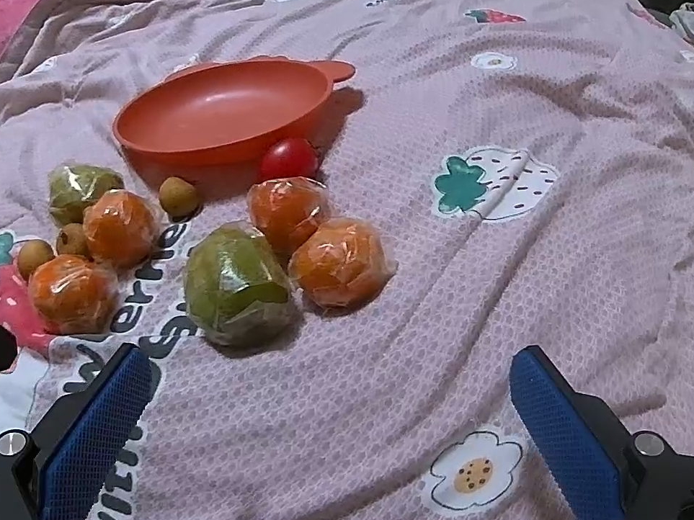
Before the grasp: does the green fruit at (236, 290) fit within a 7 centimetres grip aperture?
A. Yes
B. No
A.
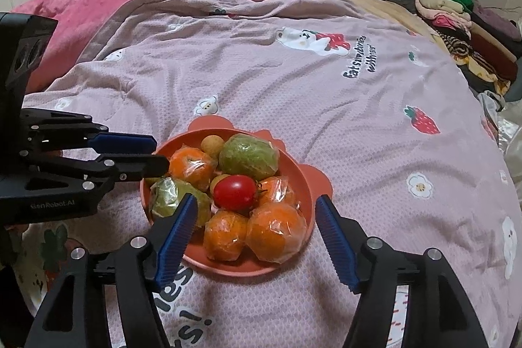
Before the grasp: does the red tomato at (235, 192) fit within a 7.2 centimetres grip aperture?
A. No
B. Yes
B.
